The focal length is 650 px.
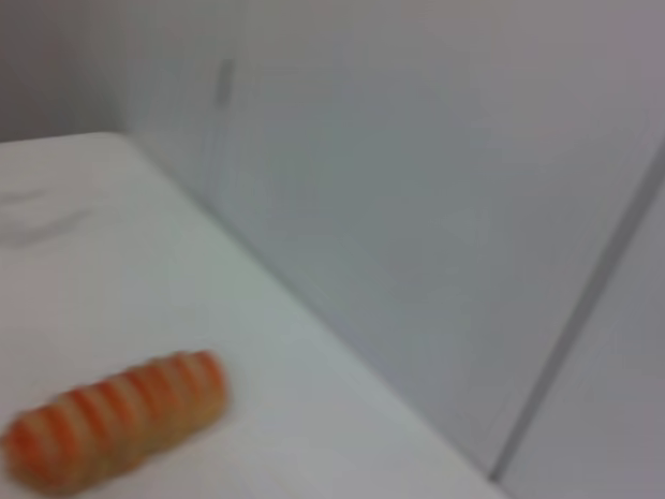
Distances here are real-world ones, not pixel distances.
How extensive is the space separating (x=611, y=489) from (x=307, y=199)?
31.2cm

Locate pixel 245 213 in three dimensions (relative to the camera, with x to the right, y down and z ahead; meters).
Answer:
(-0.085, -0.035, 0.631)

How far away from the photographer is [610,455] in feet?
1.254

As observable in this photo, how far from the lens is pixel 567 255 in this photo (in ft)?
1.234

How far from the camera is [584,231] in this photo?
365 mm

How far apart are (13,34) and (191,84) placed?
1.724 ft

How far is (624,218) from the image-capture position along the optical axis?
34.6cm

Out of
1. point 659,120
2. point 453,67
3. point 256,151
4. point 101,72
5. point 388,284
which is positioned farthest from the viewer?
point 101,72

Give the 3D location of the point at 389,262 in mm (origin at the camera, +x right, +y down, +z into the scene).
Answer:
(44, 10, 491)

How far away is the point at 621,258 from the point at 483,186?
0.096 m

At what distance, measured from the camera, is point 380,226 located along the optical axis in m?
0.491

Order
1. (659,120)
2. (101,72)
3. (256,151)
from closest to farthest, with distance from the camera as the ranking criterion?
(659,120) → (256,151) → (101,72)

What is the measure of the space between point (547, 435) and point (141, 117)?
1.844ft

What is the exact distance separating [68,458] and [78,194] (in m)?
0.350

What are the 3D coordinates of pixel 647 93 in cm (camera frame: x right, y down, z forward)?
(15.7, -7.8, 32.6)

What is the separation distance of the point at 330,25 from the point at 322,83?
0.142 feet

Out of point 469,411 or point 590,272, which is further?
point 469,411

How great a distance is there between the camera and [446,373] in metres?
0.469

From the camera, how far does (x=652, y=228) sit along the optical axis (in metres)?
0.336

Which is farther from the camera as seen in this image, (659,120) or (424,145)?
(424,145)

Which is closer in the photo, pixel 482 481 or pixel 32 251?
pixel 482 481

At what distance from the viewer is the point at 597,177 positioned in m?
0.353

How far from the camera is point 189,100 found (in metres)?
0.670
